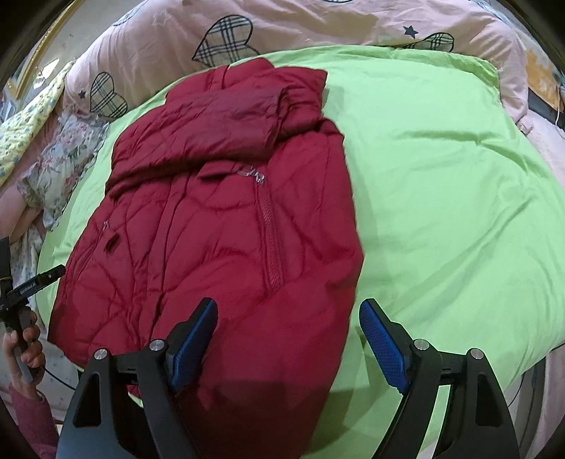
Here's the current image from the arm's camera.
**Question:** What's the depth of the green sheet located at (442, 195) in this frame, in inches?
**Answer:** Somewhere near 7.6 in.

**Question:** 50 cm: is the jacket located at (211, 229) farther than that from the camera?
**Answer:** No

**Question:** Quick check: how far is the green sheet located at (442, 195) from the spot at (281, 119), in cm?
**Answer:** Around 20.9 cm, point to point.

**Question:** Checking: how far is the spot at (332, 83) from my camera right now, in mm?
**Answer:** That's 333 mm.

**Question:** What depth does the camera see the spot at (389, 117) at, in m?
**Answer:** The spot at (389, 117) sits about 0.265 m away.

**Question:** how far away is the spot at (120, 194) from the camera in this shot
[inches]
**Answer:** 11.3 in, roughly.

